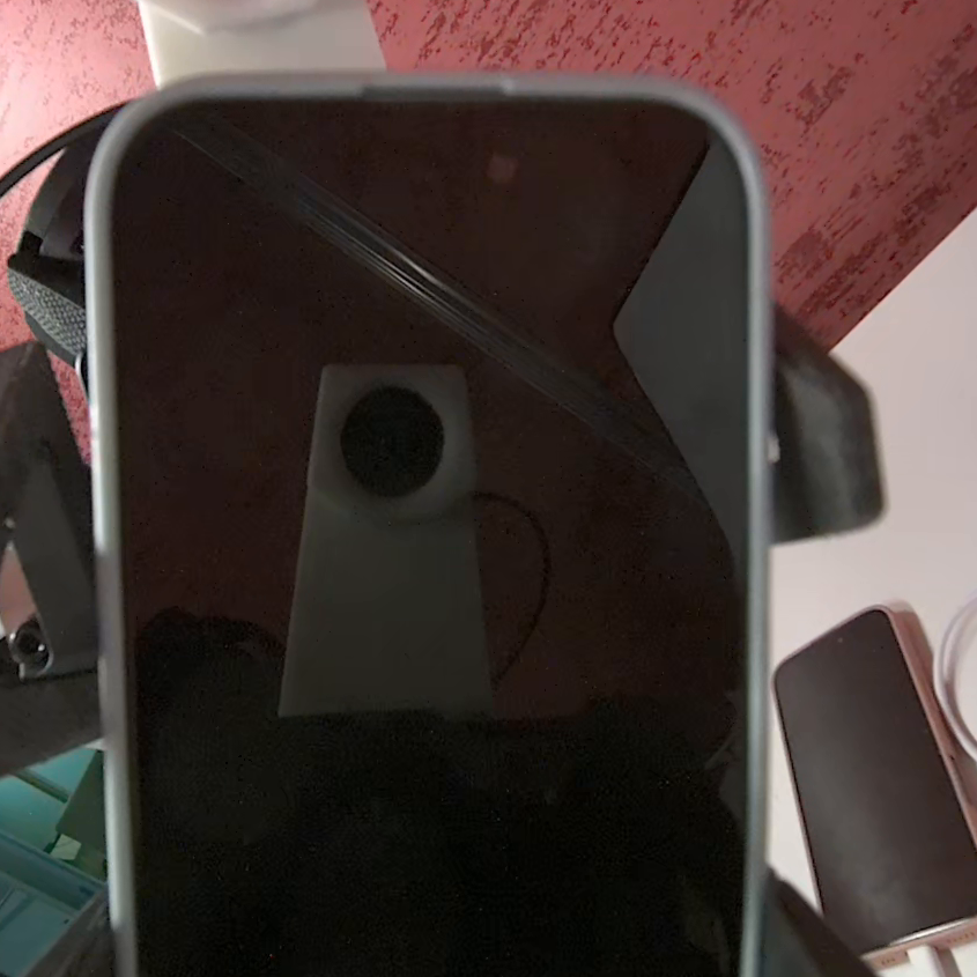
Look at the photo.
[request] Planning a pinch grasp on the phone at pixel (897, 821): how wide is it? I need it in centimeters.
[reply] Somewhere near 7.2 cm.
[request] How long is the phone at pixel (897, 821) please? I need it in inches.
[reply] Approximately 5.6 in.
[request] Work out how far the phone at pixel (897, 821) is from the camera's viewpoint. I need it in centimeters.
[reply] Depth: 32.5 cm.
